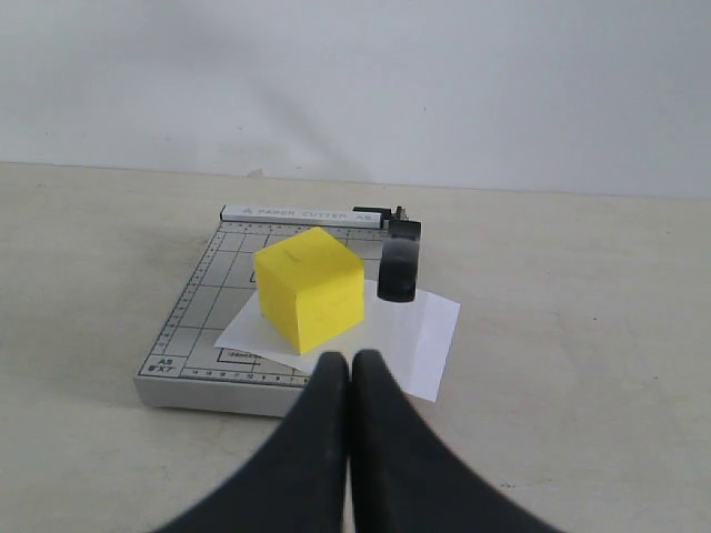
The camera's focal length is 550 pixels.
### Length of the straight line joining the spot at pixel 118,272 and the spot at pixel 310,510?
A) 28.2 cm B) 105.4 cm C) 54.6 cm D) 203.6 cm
C) 54.6 cm

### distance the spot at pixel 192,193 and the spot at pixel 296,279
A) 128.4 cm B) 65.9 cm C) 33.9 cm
C) 33.9 cm

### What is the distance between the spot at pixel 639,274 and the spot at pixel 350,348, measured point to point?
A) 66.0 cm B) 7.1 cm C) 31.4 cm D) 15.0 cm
C) 31.4 cm

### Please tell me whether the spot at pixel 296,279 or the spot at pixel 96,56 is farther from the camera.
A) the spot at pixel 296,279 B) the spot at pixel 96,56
B) the spot at pixel 96,56

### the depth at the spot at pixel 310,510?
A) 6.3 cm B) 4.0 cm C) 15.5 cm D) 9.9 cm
A) 6.3 cm

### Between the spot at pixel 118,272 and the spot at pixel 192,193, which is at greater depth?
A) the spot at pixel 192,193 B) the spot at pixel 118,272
A) the spot at pixel 192,193

